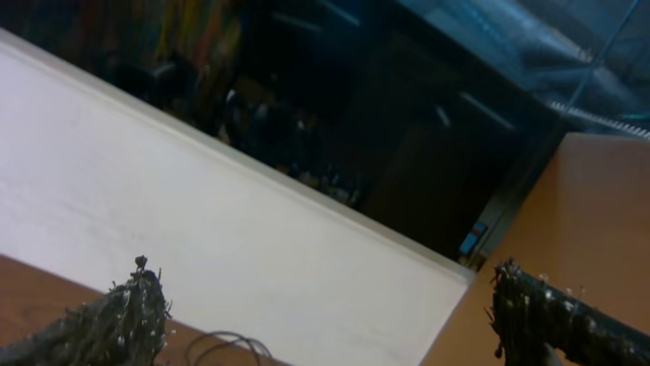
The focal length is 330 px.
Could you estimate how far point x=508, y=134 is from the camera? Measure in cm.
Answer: 92.5 cm.
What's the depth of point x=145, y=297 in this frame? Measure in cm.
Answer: 8.8 cm.
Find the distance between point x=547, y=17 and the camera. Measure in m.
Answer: 2.380 m.
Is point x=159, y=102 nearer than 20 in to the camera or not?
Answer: No.
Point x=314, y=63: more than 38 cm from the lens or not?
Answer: Yes.
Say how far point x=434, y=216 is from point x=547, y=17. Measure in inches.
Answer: 92.3 in.
